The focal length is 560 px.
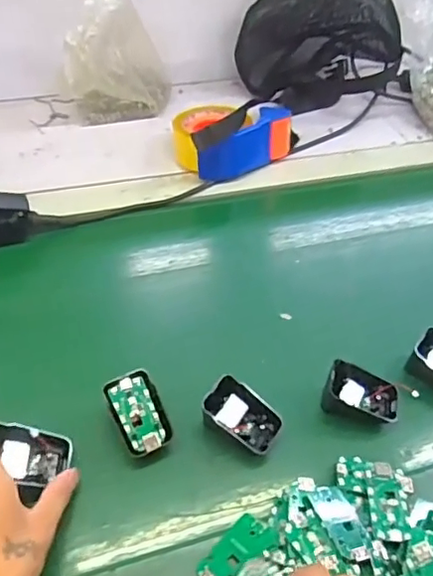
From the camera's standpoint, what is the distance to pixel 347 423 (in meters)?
0.529

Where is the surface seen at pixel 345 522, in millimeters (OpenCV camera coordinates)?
(101, 184, 439)

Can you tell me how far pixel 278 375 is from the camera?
2.113 ft

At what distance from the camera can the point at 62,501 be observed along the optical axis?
17.22 inches

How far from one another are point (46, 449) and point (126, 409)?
7.2 centimetres

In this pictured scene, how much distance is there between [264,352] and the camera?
680mm

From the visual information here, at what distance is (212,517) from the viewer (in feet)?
1.509

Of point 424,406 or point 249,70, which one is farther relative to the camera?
point 249,70

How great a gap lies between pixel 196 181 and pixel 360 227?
221mm

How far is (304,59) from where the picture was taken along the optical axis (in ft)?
3.036

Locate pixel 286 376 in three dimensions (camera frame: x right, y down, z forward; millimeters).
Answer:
(80, 101, 636)

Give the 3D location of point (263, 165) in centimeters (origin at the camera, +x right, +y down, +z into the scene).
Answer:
(6.5, -16.9, 76.8)

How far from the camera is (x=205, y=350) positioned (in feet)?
2.326

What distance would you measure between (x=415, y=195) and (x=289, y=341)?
0.340 m

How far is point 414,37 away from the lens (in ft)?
2.893

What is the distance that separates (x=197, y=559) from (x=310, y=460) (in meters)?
0.130

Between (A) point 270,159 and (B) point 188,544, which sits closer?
(B) point 188,544

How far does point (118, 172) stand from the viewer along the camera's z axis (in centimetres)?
74.7

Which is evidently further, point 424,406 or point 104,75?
point 104,75

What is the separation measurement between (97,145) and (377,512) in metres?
0.585

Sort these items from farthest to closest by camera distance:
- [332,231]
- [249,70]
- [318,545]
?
[249,70] > [332,231] > [318,545]

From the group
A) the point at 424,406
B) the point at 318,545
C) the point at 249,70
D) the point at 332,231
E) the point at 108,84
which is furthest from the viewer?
the point at 249,70

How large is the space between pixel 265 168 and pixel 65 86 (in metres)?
0.292
